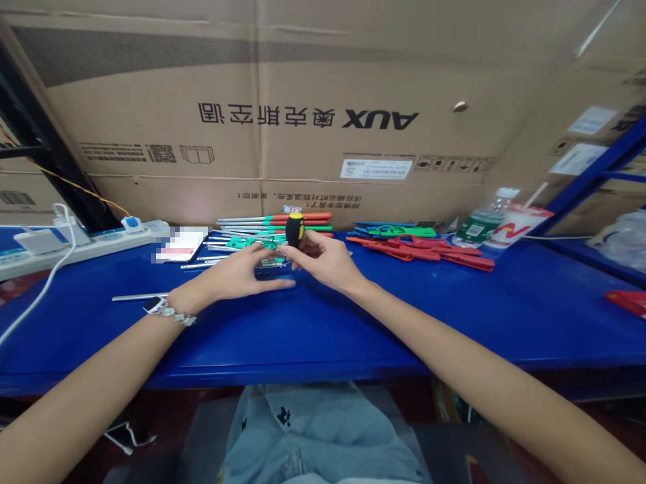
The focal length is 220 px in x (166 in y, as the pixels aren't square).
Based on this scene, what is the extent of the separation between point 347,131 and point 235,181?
0.255 metres

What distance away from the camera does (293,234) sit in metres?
0.287

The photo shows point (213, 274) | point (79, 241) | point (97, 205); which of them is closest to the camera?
point (213, 274)

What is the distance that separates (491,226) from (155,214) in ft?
2.547

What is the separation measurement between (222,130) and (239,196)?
6.41 inches

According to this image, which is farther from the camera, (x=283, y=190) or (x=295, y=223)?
(x=283, y=190)

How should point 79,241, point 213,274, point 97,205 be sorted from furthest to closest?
point 97,205 → point 79,241 → point 213,274

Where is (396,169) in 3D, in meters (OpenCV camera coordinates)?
(0.151, -0.202, 0.484)

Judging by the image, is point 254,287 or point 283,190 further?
point 283,190

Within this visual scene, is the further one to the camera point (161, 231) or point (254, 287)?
point (161, 231)

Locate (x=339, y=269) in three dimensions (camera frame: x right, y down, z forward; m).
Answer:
(0.020, 0.048, 0.290)

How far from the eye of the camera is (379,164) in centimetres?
46.9

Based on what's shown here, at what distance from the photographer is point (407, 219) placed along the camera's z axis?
606mm

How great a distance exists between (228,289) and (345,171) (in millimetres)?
383

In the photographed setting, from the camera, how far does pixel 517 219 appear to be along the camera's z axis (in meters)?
0.557

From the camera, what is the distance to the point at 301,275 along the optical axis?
36.6 cm

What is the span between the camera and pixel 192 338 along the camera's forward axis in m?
0.269

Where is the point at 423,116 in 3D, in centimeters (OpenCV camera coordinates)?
(17.4, -29.5, 41.6)

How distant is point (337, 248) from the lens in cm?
29.6

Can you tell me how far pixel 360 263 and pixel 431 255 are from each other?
0.148 metres

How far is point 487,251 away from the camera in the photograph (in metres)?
0.640

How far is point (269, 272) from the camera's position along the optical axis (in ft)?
1.294

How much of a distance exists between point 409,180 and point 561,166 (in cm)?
34.9
